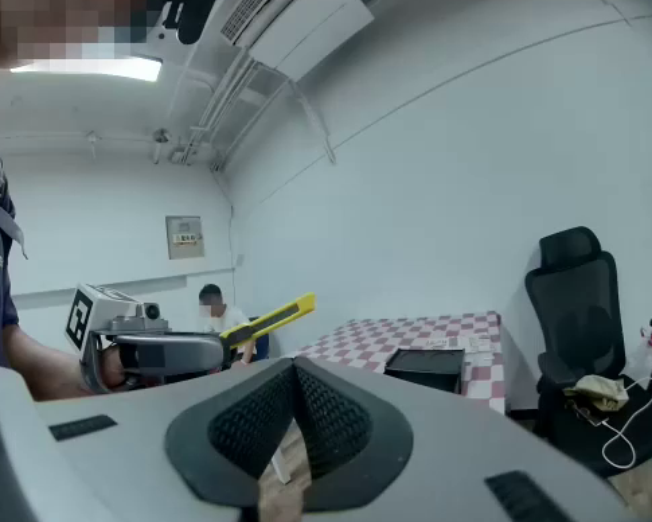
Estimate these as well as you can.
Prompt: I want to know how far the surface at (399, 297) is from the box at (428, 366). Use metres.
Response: From the surface at (399, 297) to the box at (428, 366) it is 0.79 metres.

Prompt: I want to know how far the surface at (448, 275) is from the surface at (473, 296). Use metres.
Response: From the surface at (448, 275) to the surface at (473, 296) it is 0.19 metres.

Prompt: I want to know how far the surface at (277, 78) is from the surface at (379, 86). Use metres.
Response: From the surface at (277, 78) to the surface at (379, 86) it is 1.28 metres.

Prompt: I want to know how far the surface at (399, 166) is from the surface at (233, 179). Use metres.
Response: From the surface at (399, 166) to the surface at (233, 179) it is 2.27 metres.

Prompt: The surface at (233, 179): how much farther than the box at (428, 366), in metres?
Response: Relative to the camera, the surface at (233, 179) is deeper than the box at (428, 366) by 1.97 metres.

